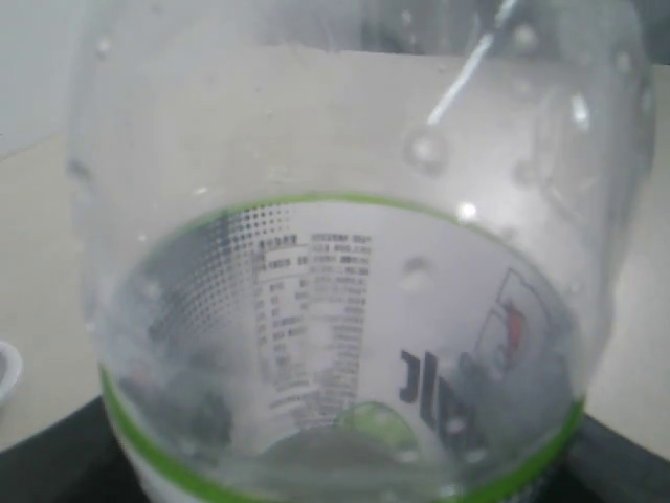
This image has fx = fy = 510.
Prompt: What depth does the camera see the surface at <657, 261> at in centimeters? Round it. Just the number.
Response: 31

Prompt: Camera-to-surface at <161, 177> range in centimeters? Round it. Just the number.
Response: 38

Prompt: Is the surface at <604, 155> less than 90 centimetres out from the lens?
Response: yes

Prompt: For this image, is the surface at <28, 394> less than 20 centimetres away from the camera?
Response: no

